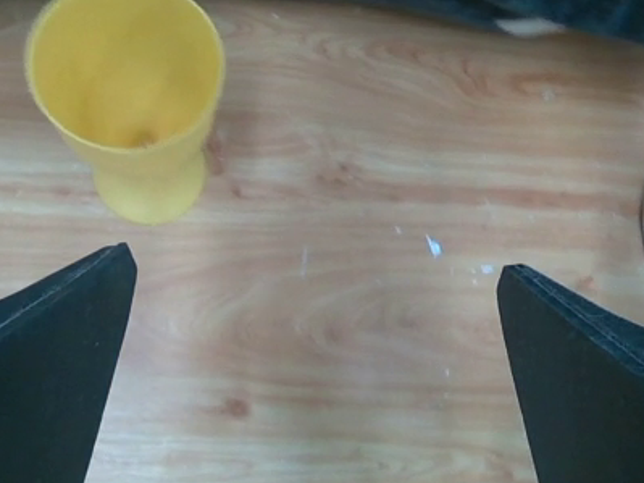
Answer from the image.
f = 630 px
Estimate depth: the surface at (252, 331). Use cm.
42.0 cm

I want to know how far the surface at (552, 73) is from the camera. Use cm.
49.8 cm

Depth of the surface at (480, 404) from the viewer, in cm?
43.8 cm

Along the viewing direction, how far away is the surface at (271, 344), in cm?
42.1 cm

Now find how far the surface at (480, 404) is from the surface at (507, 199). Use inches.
5.9 in

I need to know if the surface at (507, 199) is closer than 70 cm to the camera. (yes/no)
yes

